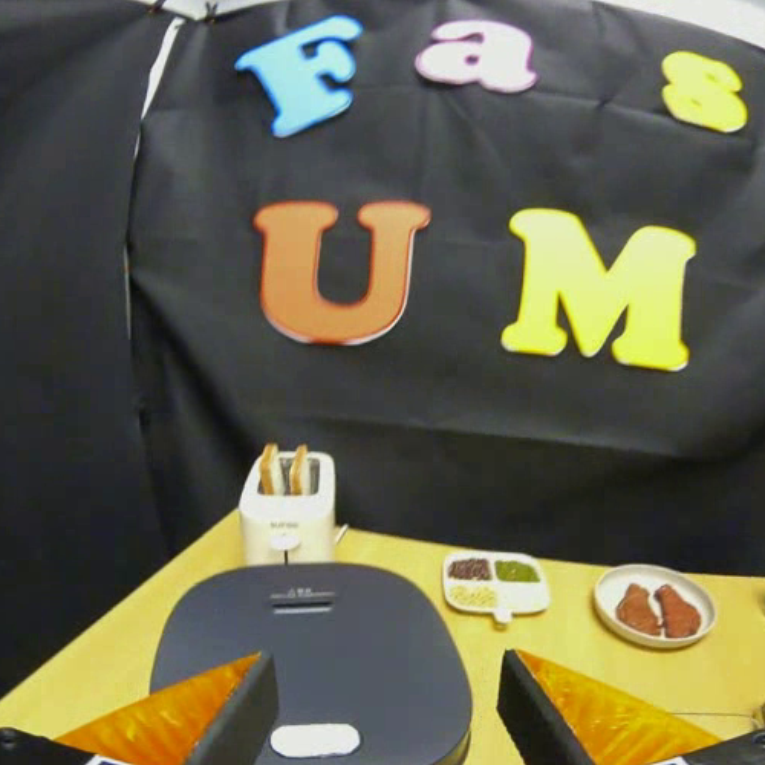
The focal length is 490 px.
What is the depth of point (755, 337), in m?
0.693
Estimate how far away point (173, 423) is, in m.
0.956
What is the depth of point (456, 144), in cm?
71.6
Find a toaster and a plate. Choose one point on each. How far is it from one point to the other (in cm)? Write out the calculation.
Toaster: at (289, 516), depth: about 57.7 cm
Plate: at (635, 574), depth: about 71.6 cm
Offset across the image: about 53.2 cm
Depth offset = 71.6 - 57.7 = 13.9 cm
Distance = sqrt(offset across the image^2 + depth offset^2) = sqrt(53.2^2 + 13.9^2) = 55.0 cm
